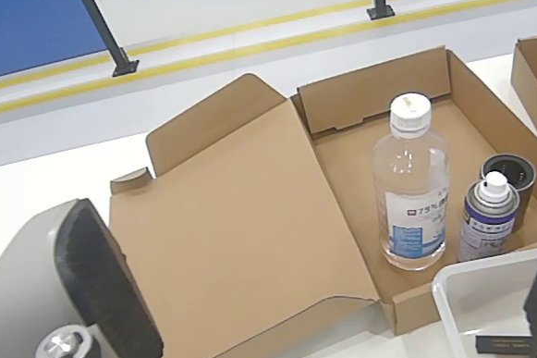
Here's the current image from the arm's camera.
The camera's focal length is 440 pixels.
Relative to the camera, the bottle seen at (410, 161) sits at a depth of 350 millimeters.
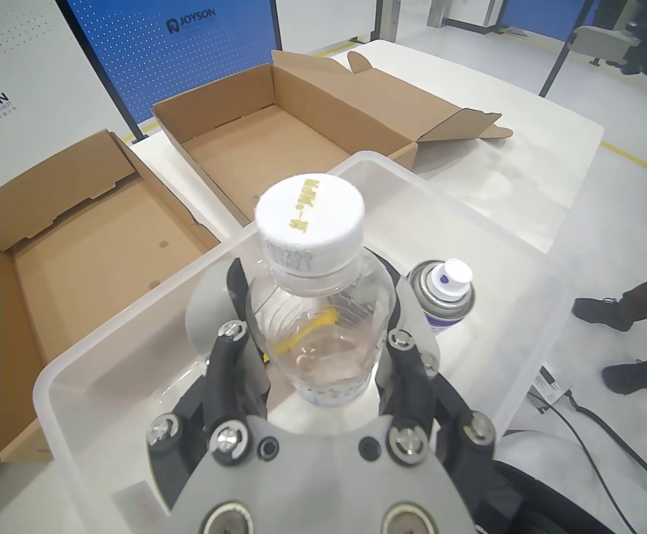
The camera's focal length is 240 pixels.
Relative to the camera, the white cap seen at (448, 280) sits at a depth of 132 millimeters.
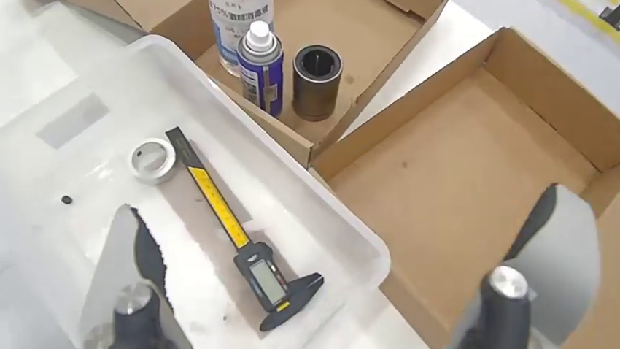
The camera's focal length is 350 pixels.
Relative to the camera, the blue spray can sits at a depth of 317 millimeters.
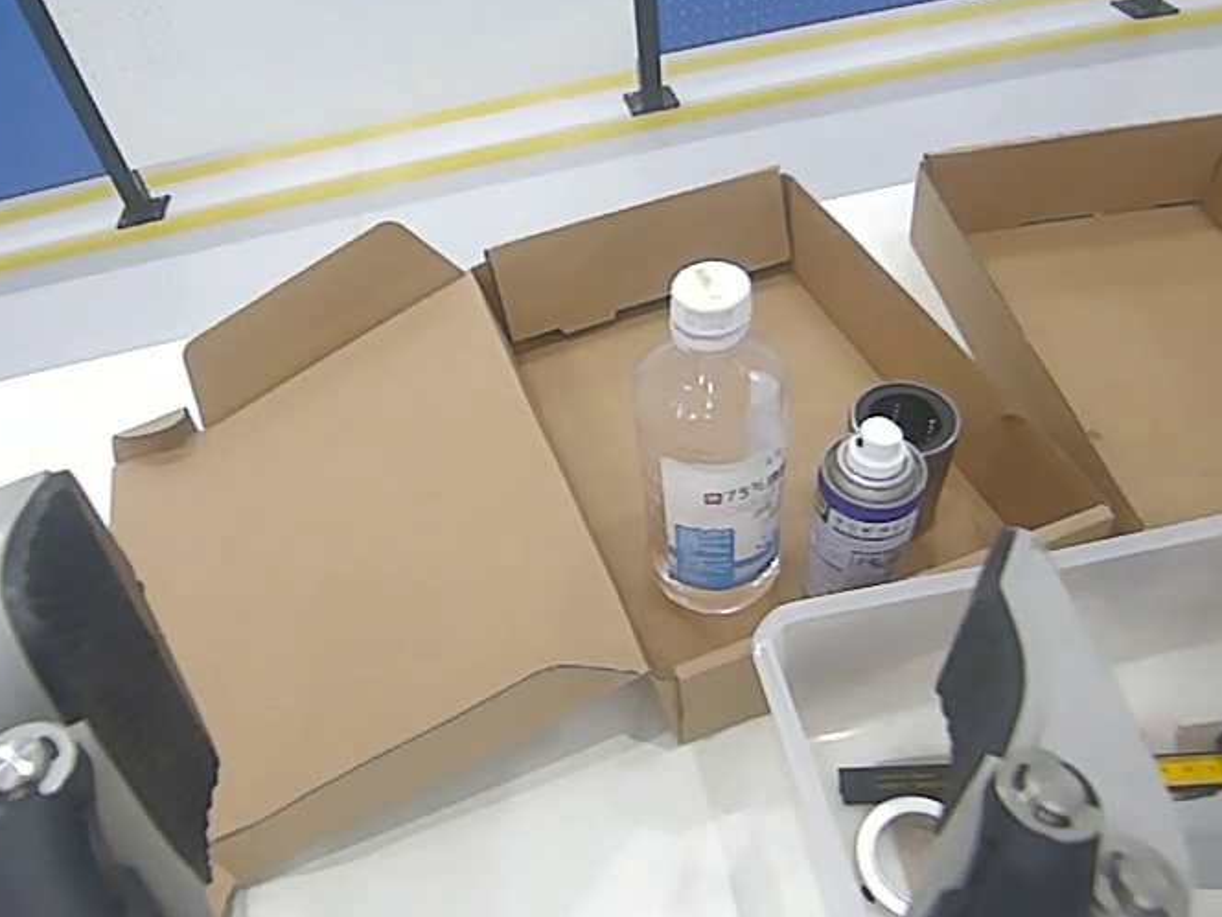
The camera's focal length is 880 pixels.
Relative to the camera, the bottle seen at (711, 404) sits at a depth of 351 millimeters.
